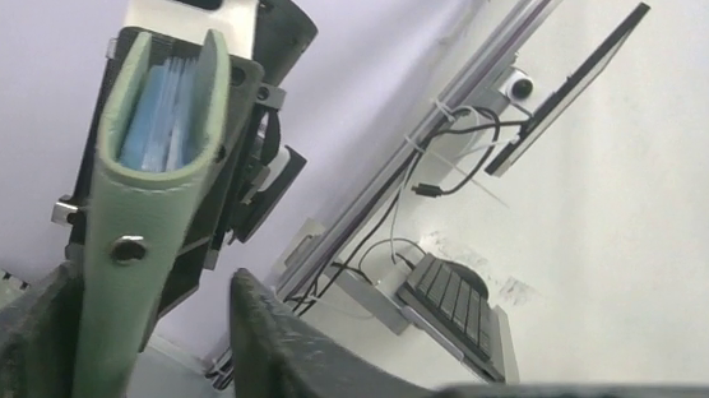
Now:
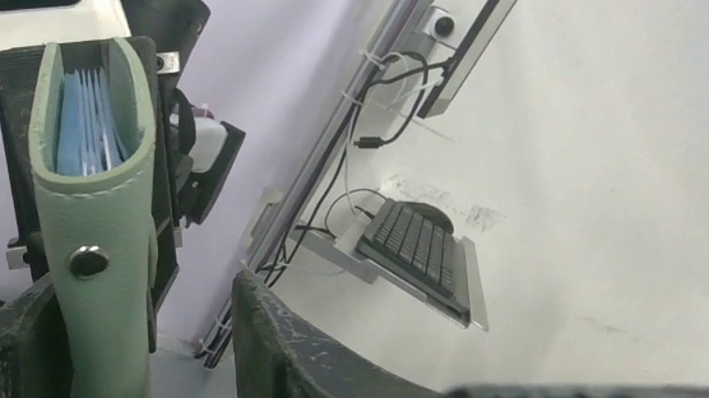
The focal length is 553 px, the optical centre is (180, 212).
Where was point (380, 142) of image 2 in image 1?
[439, 191]
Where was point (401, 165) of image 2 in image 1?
[443, 222]
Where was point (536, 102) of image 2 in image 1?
[593, 184]
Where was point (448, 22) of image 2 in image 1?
[527, 85]
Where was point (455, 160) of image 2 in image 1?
[500, 227]
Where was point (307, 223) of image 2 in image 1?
[345, 262]
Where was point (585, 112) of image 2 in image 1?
[642, 204]
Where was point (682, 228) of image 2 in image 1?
out of view
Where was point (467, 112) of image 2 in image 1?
[521, 182]
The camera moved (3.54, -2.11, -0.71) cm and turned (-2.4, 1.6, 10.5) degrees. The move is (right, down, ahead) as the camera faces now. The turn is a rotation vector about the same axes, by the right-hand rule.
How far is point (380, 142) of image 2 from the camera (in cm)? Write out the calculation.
Same point in image 1: (439, 191)
Lens distortion: small
Without the rotation = (439, 191) rotated by (2.4, -1.6, -10.5) degrees = (411, 123)
Disparity in x = 411 - 380 = 31 px
Pixels from centre = 411 - 180 = 231 px
Depth = (focal length * move right - pixels from centre * move ahead) / disparity = (553 * 3.54 - 231 * (-0.71)) / 31 = (1957.62 - (-164.01)) / 31 = 2121.63 / 31 = 68.4 cm
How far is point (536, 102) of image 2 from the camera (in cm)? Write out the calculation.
Same point in image 1: (593, 184)
Lens distortion: small
Without the rotation = (593, 184) rotated by (2.4, -1.6, -10.5) degrees = (558, 89)
Disparity in x = 558 - 536 = 22 px
Pixels from centre = 558 - 180 = 378 px
Depth = (focal length * move right - pixels from centre * move ahead) / disparity = (553 * 3.54 - 378 * (-0.71)) / 22 = (1957.62 - (-268.38)) / 22 = 2226 / 22 = 101.2 cm
